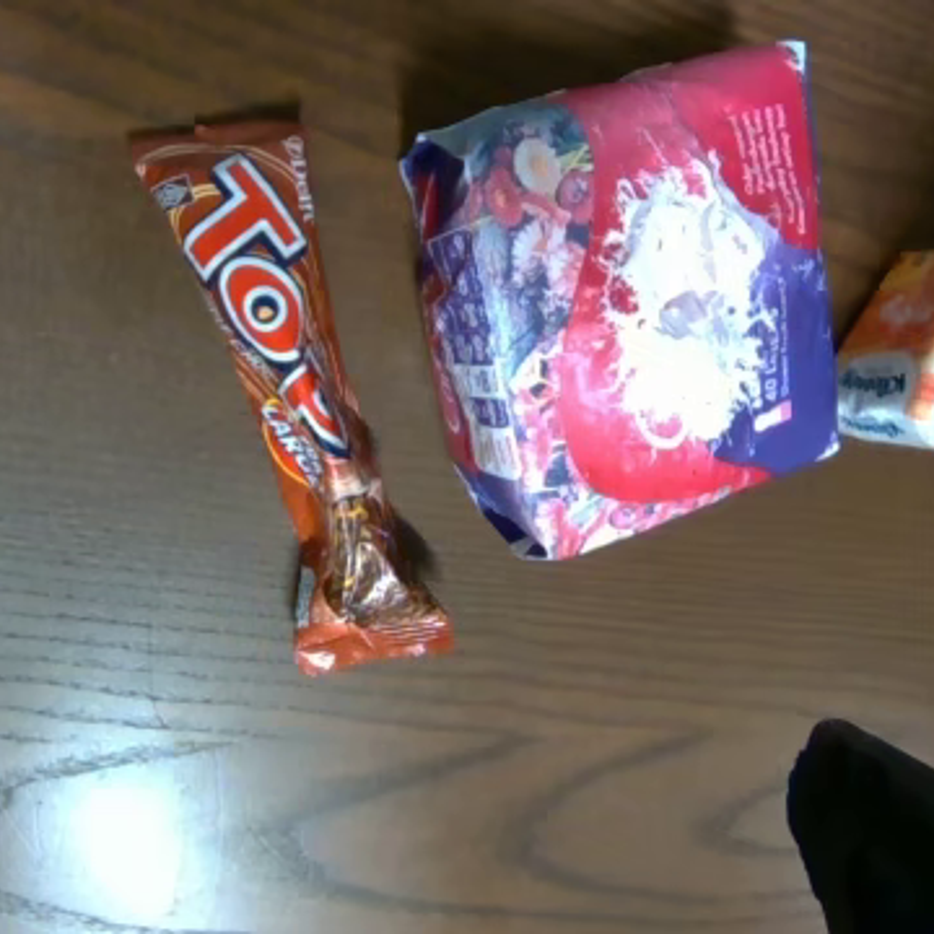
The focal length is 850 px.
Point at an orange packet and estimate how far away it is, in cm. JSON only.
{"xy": [221, 172], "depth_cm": 23.4}
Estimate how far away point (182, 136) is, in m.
0.249
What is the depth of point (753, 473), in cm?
27.0
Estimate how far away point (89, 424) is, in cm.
25.7
